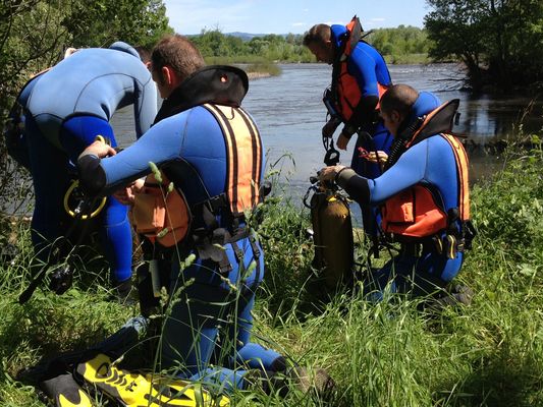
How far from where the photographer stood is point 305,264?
4.62 metres

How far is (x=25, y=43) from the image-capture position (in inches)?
208

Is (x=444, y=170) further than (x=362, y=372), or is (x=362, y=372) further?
(x=444, y=170)

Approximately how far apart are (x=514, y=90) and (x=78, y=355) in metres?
31.3

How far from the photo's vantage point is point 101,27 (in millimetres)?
5966

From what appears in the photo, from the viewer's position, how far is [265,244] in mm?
4789

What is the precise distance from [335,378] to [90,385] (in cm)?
104

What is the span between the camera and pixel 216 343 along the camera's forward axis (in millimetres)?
2730

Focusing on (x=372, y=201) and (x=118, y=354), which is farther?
(x=372, y=201)

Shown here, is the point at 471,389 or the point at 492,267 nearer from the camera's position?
the point at 471,389

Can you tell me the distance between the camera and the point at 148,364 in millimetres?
3203

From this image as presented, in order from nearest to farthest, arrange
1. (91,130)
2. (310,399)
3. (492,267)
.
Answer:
(310,399) → (91,130) → (492,267)

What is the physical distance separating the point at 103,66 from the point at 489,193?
3.51 metres

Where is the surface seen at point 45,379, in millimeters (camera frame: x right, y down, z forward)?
(-945, 734, 2805)

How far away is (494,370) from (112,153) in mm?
1933

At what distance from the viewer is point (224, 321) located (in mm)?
2598

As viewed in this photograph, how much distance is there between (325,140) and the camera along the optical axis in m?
5.37

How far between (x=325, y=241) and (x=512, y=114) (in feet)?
62.9

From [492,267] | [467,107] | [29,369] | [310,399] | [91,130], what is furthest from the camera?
[467,107]

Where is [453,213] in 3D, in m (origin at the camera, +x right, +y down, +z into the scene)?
(0.99, 0.05, 3.65)

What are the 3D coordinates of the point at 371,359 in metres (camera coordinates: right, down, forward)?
(0.40, 0.63, 2.70)

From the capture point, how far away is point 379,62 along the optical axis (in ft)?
16.7

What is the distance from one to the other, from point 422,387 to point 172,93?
158 cm
